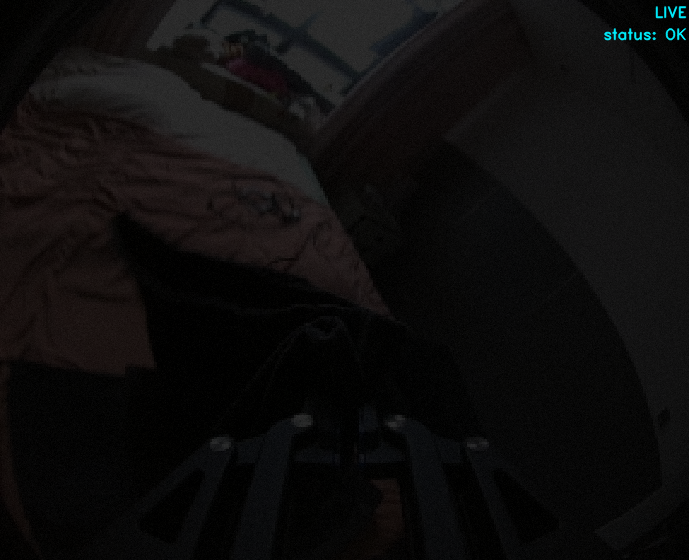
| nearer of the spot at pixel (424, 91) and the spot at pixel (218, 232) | the spot at pixel (218, 232) |
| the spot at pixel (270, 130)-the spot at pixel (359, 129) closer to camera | the spot at pixel (270, 130) |
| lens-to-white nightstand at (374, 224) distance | 5.0 feet |
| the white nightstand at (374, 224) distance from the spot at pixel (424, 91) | 3.0 feet |
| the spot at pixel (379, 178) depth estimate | 5.4 feet |
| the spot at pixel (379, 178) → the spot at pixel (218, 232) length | 4.7 feet |
